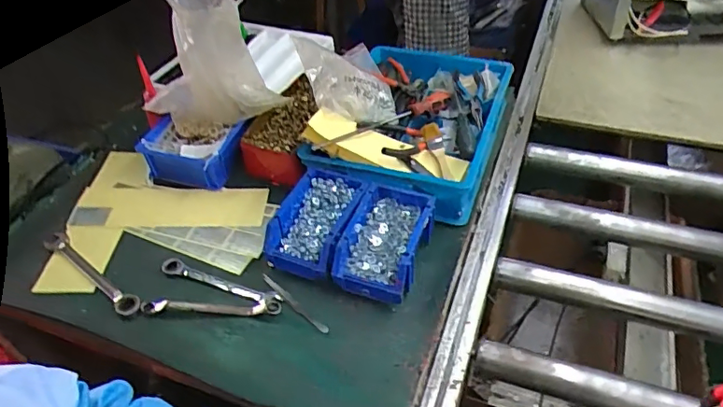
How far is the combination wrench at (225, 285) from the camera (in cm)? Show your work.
Opposite edges: (162, 263), (282, 299)
Physical size across the line of sight ≈ 17.6 cm
Size in pixels = √((282 - 162)² + (299 - 263)²) = 125 px
Focal length ≈ 530 px
Depth = focal length · physical size / size in pixels = 530 · 17.6 / 125 = 74.6 cm
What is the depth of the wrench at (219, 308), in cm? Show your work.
Opposite edges: (142, 306), (281, 309)
Physical size across the line of sight ≈ 18.8 cm
Size in pixels = √((281 - 142)² + (309 - 306)²) = 139 px
Depth = focal length · physical size / size in pixels = 530 · 18.8 / 139 = 71.7 cm
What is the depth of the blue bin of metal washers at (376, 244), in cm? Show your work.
Opposite edges: (401, 188), (361, 296)
Physical size across the line of sight ≈ 16.0 cm
Size in pixels = √((401 - 361)² + (296 - 188)²) = 115 px
Depth = focal length · physical size / size in pixels = 530 · 16.0 / 115 = 73.7 cm
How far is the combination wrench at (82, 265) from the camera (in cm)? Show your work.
Opposite edges: (51, 239), (136, 312)
Physical size across the line of sight ≈ 16.3 cm
Size in pixels = √((136 - 51)² + (312 - 239)²) = 112 px
Depth = focal length · physical size / size in pixels = 530 · 16.3 / 112 = 77.1 cm
